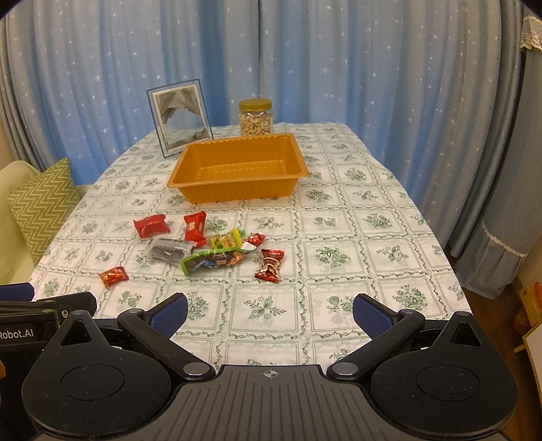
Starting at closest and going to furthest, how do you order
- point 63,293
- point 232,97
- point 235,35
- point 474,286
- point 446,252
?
point 63,293 < point 235,35 < point 232,97 < point 474,286 < point 446,252

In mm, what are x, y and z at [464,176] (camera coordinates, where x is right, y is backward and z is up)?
(1023, -1017, 307)

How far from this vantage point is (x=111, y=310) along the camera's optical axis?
1.019 feet

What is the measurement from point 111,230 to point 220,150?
1.070 ft

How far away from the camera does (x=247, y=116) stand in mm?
651

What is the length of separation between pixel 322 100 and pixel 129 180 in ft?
2.47

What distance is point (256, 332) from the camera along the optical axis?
29.0cm

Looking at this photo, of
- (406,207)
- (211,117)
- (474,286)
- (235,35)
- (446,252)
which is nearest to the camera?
(406,207)

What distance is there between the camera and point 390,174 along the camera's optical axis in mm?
578

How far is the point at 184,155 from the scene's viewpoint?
0.55 m

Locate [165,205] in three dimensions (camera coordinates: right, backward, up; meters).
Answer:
(-0.226, -0.512, 0.063)

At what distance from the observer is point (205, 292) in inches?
13.38

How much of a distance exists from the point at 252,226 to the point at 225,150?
10.53 inches

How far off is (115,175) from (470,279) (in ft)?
5.59

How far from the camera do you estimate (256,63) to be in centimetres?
78.2

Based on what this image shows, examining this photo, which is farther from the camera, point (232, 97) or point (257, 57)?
point (232, 97)

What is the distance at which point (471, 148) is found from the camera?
919mm

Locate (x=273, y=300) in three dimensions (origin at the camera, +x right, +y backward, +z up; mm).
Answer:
(5, -326, -87)

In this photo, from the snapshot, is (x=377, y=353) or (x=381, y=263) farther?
(x=381, y=263)

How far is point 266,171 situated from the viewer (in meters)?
0.59

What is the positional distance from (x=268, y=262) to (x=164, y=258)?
166 mm

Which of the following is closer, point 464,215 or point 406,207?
point 406,207

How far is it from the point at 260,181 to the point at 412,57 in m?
0.86
